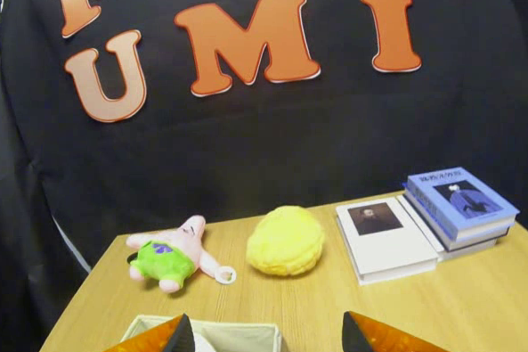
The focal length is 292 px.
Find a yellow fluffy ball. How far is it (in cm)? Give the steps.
Pixel: (285, 240)
Edge pixels: (247, 241), (323, 241)
Size in the image = 323 - 247 = 76 px
Actual size ≈ 14.4 cm
Distance = focal length × actual size / size in the image = 292 × 14.4 / 76 = 55.3 cm
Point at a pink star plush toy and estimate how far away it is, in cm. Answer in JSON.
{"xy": [174, 252], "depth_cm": 56.5}
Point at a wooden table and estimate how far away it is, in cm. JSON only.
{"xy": [490, 303], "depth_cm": 35.2}
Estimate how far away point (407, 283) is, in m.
0.463
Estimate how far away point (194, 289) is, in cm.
58.1
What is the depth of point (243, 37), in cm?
66.0
